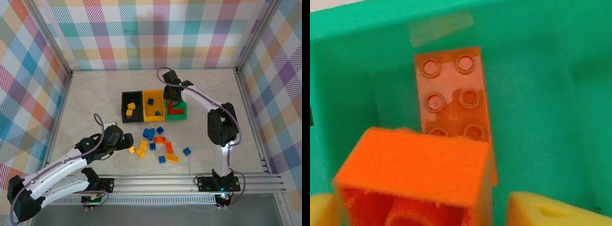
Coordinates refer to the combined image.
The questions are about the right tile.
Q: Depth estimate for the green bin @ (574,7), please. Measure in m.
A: That's 0.148 metres.
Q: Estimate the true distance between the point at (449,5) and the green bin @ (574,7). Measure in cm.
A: Approximately 5.6 centimetres.
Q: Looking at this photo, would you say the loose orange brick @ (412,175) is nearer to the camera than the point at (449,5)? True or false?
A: true
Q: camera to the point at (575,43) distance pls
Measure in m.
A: About 0.173 metres.
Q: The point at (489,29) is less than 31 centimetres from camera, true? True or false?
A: true
